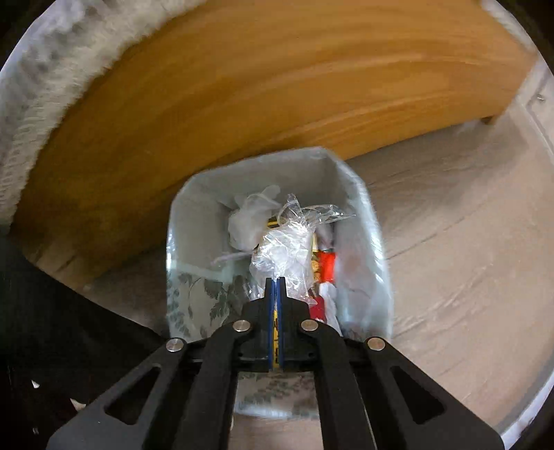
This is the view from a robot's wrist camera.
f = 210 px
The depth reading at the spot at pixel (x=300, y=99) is 18.3 cm.
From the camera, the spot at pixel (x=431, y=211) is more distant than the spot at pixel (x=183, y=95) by 20.6 cm.
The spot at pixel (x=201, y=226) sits 25.1 cm from the camera.
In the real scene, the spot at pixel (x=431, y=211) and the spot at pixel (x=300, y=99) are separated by 33.5 cm, point to point.
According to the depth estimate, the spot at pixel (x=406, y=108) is 23.5 cm from the camera.
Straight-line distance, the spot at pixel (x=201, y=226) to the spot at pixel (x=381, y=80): 27.8 cm.
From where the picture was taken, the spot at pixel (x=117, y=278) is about 42.1 cm away.
